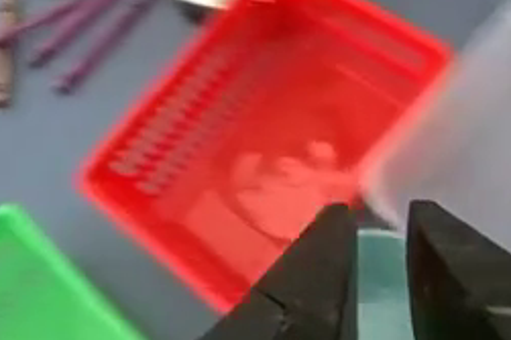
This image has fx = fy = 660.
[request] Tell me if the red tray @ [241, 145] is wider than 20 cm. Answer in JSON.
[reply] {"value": false}
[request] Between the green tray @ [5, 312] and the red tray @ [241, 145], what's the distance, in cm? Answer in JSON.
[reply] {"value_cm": 14.8}
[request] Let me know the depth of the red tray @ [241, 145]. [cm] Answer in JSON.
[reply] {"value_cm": 35.7}
